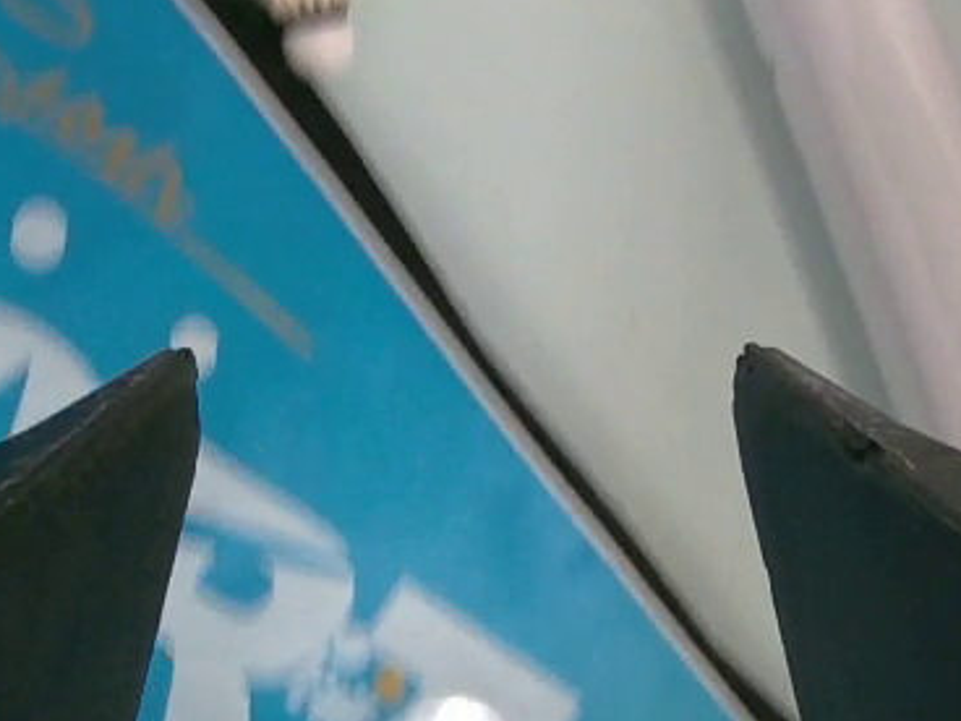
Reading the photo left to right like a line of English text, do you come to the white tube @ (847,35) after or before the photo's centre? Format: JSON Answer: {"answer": "after"}
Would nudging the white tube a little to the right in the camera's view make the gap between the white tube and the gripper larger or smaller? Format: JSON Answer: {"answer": "larger"}
